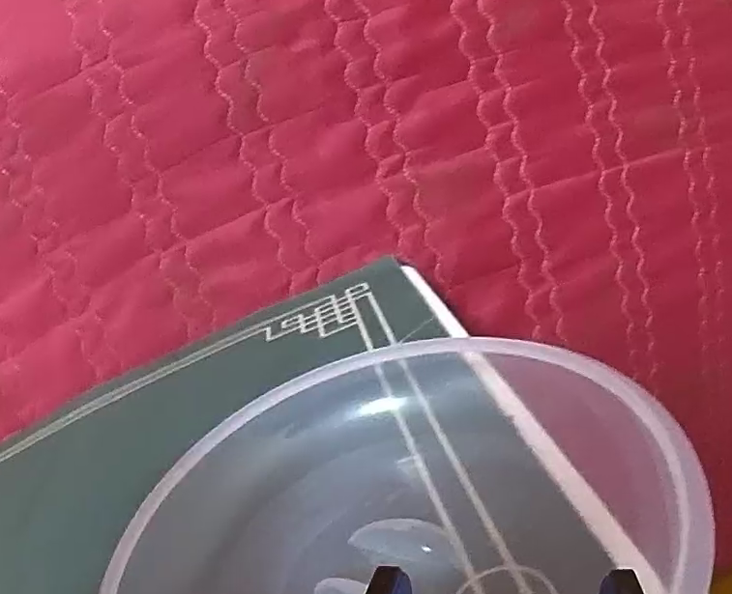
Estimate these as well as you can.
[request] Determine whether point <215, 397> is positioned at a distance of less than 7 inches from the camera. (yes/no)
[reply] no
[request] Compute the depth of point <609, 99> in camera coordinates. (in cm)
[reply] 50.5 centimeters
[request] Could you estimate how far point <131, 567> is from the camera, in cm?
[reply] 21.2 centimeters
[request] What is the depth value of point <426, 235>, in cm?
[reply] 52.1 centimeters
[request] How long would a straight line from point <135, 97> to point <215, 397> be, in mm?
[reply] 256 millimeters
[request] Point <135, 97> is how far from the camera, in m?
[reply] 0.448 meters
